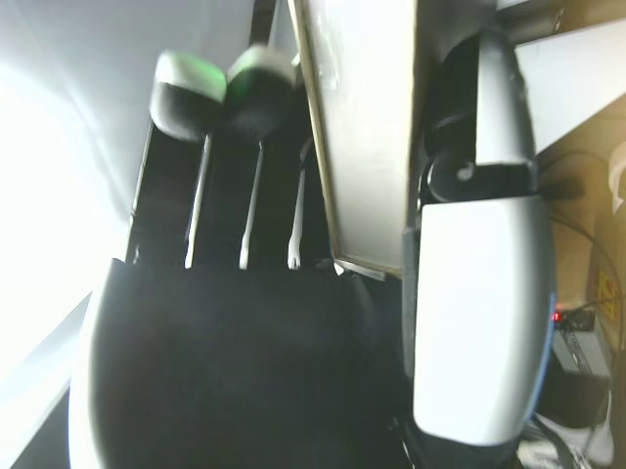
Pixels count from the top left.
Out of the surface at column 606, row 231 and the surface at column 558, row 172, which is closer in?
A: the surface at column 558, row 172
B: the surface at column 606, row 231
B
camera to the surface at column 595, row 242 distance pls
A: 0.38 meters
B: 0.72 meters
B
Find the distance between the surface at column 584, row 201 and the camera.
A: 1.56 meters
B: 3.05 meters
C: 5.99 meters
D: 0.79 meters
D
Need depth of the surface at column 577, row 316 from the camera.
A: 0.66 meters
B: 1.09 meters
A
